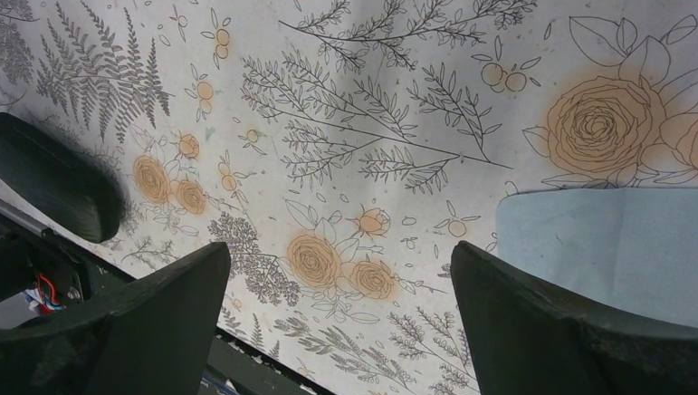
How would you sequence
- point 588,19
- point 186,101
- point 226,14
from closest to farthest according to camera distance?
point 588,19
point 226,14
point 186,101

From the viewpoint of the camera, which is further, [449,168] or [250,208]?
[250,208]

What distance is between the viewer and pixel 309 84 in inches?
8.31

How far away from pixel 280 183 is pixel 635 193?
0.595 ft

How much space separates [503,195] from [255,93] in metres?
0.147

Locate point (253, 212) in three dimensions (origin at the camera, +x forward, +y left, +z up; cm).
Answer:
(26.3, 6.5, -1.0)

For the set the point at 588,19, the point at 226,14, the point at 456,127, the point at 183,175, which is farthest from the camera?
the point at 183,175

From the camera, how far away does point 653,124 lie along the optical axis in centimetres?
15.3

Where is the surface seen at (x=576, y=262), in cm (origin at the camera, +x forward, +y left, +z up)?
(18.3, -10.6, -3.0)

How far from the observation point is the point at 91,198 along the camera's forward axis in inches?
11.74

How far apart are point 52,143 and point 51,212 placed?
0.058 metres

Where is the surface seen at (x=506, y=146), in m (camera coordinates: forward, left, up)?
(0.179, -0.071, 0.023)

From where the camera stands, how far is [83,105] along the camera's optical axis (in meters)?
0.302

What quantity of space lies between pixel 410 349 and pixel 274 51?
0.639ft

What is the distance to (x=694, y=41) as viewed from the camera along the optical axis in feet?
0.459

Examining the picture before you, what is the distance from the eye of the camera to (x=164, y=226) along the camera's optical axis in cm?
31.1

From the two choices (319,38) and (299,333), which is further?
(299,333)

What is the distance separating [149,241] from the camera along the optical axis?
32.8 cm

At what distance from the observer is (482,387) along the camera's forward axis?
11.8cm

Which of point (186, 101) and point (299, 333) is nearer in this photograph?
point (186, 101)

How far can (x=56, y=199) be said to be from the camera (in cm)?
31.0

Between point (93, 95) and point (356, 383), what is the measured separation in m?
0.291

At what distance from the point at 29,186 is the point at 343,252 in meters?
0.282
